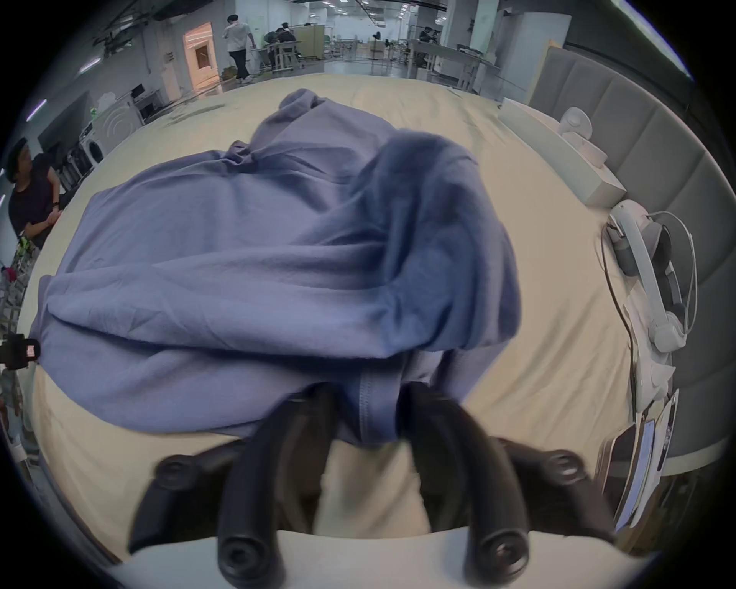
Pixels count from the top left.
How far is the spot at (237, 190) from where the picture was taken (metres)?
It's about 0.155 m away.
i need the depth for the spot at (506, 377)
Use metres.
It's about 0.108 m away.
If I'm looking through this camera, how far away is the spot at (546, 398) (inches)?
Roughly 4.0 in from the viewpoint.
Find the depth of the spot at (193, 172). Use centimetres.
It's about 16.4 cm away.
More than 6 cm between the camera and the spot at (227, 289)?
Yes
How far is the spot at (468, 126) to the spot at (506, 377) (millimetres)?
About 380 mm apart.
